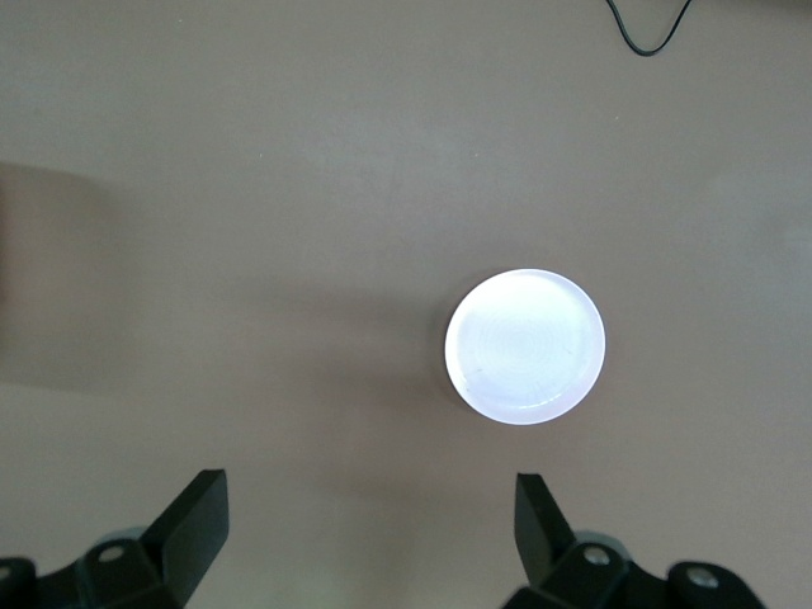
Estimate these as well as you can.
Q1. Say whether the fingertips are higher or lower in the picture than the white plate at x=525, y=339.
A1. Lower.

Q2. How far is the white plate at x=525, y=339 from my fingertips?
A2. Approximately 0.443 metres.

